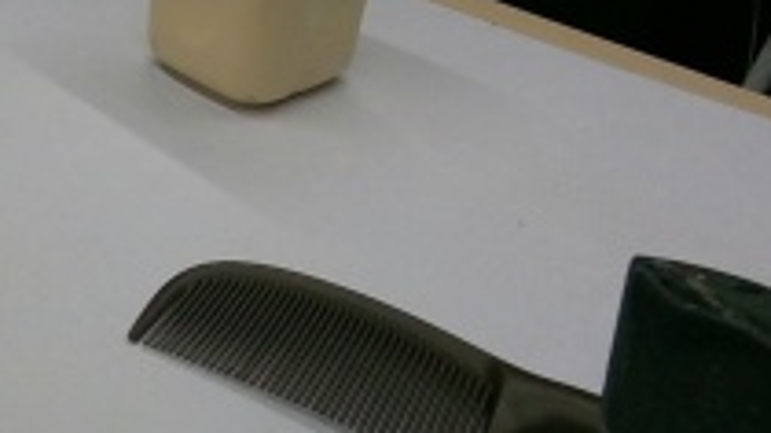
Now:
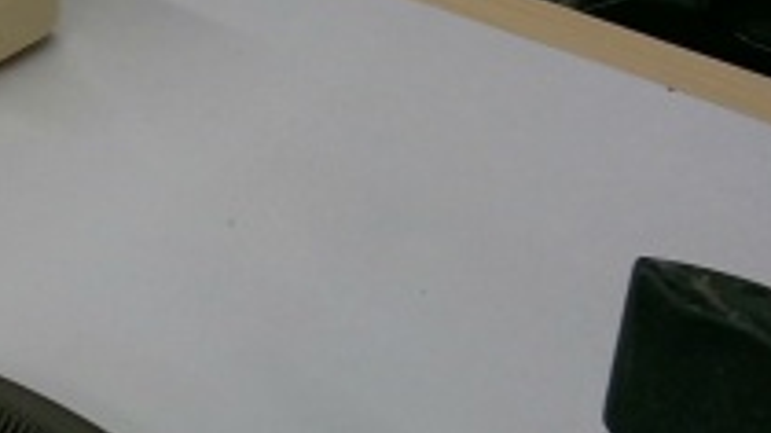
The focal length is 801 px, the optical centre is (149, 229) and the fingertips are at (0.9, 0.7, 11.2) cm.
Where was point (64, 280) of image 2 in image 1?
[394, 248]
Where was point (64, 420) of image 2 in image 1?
[432, 333]
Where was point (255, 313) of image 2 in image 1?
[555, 289]
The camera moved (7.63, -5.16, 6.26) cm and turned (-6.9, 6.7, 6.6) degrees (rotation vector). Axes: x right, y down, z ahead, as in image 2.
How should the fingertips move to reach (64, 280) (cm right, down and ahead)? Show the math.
In image 1: (394, 248)
Lens distortion: small
With the camera's turn undone = (394, 248) rotated by (6.9, -6.7, -6.6) degrees = (291, 130)
Shift in x = 291 - 64 = 227 px
Pixels from centre = 291 - 149 = 142 px
Depth = (focal length × move right - pixels from centre × move ahead) / shift = (801 × 7.63 - 142 × 6.26) / 227 = (6111.63 - 888.92) / 227 = 5222.71 / 227 = 23.0 cm
Right of the camera = (x - centre x) × depth / focal length = (64 - 149) × 23.0 / 801 = -2.4 cm
Down from the camera = (y - centre y) × depth / focal length = (280 - 229) × 23.0 / 801 = 1.5 cm
Offset = (right, down, depth) - fingertips = (-2.4, 1.5, 23.0) - (0.9, 0.7, 11.2) = (-3.3, 0.8, 11.8) cm
Between the fingers? no
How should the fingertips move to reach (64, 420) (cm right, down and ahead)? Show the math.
In image 1: (432, 333)
Lens distortion: small
With the camera's turn undone = (432, 333) rotated by (6.9, -6.7, -6.6) degrees = (333, 208)
Shift in x = 333 - 64 = 269 px
Pixels from centre = 333 - 149 = 184 px
Depth = (focal length × move right - pixels from centre × move ahead) / shift = (801 × 7.63 - 184 × 6.26) / 269 = (6111.63 - 1151.84) / 269 = 4959.79 / 269 = 18.4 cm
Right of the camera = (x - centre x) × depth / focal length = (64 - 149) × 18.4 / 801 = -2.0 cm
Down from the camera = (y - centre y) × depth / focal length = (420 - 229) × 18.4 / 801 = 4.4 cm
Offset = (right, down, depth) - fingertips = (-2.0, 4.4, 18.4) - (0.9, 0.7, 11.2) = (-2.9, 3.7, 7.2) cm
Between the fingers? no
